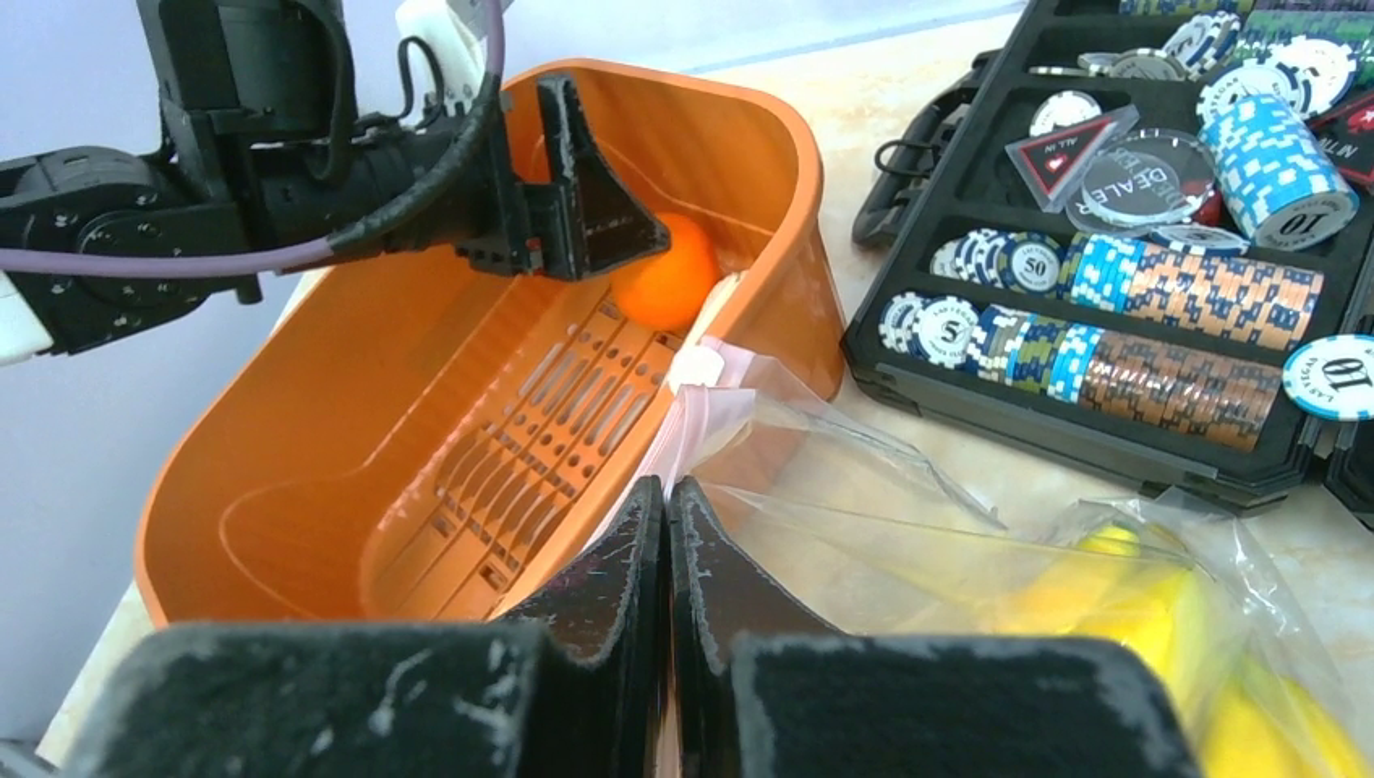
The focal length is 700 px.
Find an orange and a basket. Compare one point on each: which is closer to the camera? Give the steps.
Orange: pixel (665, 282), depth ~ 43.3 cm
Basket: pixel (392, 478), depth ~ 50.9 cm
Comparison: 43.3 < 50.9
Closer to the camera: orange
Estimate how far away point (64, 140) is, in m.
0.636
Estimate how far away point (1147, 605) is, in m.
0.261
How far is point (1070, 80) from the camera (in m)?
0.415
